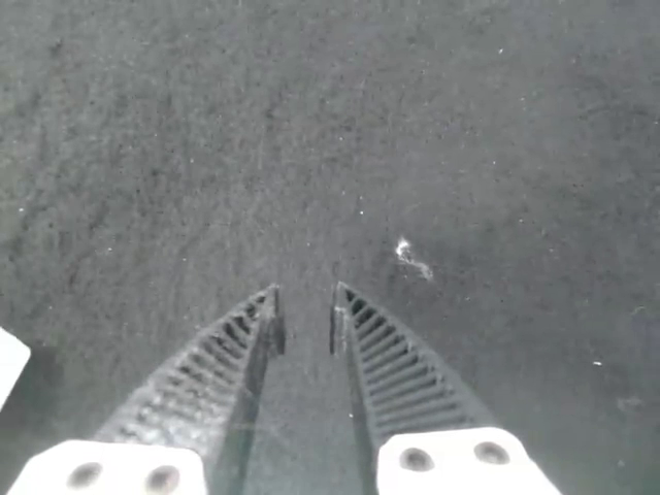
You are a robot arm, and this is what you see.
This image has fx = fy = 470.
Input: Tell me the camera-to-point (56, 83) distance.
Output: 192 millimeters.
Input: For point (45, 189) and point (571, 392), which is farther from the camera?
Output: Point (45, 189).
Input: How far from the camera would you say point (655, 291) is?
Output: 160 millimeters.
